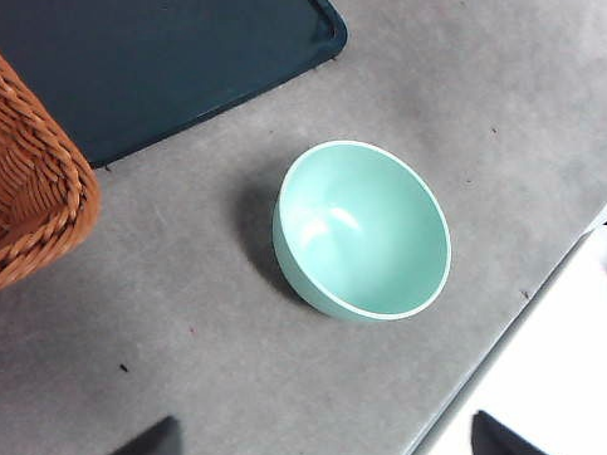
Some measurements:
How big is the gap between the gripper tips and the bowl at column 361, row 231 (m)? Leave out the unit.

0.293

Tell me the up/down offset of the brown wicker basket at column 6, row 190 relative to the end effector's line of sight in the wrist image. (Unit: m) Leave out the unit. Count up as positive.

0.018

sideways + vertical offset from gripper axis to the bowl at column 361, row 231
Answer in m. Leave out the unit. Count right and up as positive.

(0.023, -0.031)

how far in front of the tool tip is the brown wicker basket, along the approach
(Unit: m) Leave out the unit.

0.185

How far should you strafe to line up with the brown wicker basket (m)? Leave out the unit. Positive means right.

-0.163

